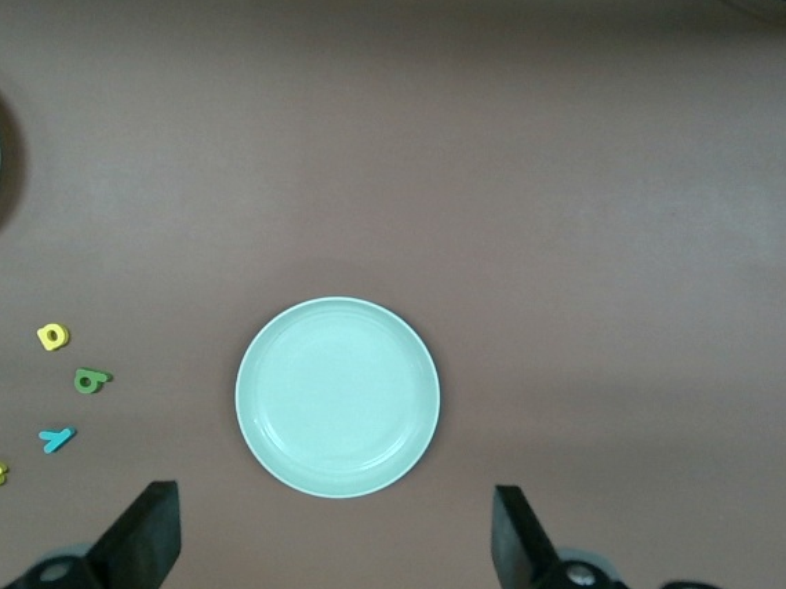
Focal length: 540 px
**Question:** Determine how far the end effector tips are from the blue plate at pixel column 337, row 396. [centimetres]
**Answer:** 37.8

